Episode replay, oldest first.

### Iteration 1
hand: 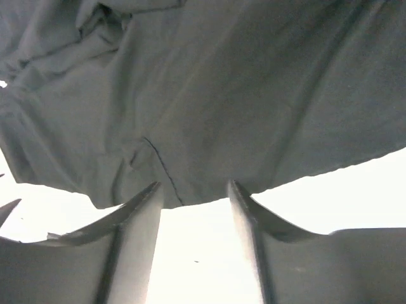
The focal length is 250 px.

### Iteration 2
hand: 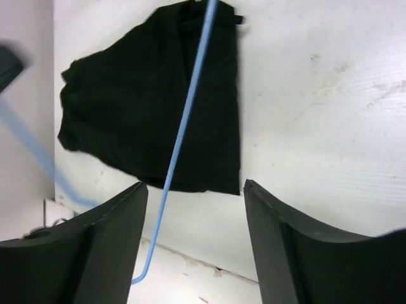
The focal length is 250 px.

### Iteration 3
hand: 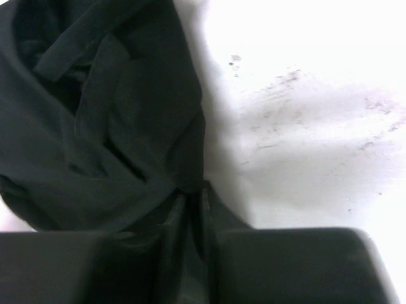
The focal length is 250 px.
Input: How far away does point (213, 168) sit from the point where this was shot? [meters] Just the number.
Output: 0.172
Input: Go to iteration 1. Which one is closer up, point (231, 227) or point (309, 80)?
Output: point (309, 80)
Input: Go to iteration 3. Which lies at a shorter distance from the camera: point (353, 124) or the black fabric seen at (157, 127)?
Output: point (353, 124)
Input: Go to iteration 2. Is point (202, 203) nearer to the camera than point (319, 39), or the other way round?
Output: point (319, 39)
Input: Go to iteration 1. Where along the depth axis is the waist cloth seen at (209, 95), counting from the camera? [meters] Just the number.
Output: 0.245
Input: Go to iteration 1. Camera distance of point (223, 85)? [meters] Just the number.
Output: 0.234
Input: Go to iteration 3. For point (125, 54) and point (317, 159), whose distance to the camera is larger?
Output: point (125, 54)
